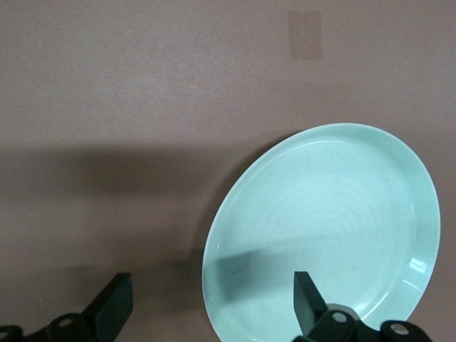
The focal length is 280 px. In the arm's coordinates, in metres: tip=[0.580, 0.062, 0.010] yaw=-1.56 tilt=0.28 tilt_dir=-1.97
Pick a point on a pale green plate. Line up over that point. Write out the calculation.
Pale green plate: pixel (336, 204)
Going straight down, the gripper lands at: (210, 270)
Gap right in the image ≈ 0.096 m
Gap up in the image ≈ 0.030 m
Image right, in the arm's axes = (cos(yaw), sin(yaw)) = (cos(-1.56), sin(-1.56)) = (0.011, -1.000)
Image up, in the arm's axes = (-sin(yaw), cos(yaw)) = (1.000, 0.011)
Move = gap right * image right + gap up * image up = 0.096 * (0.011, -1.000) + 0.030 * (1.000, 0.011) = (0.031, -0.096) m
Target = tip + move = (0.580, 0.062) + (0.031, -0.096) = (0.611, -0.034) m
Length of the move = sqrt(0.031^2 + (-0.096)^2) = 0.101 m
Lined up already (within 0.02 m)? 0.101 >= 0.02, so no
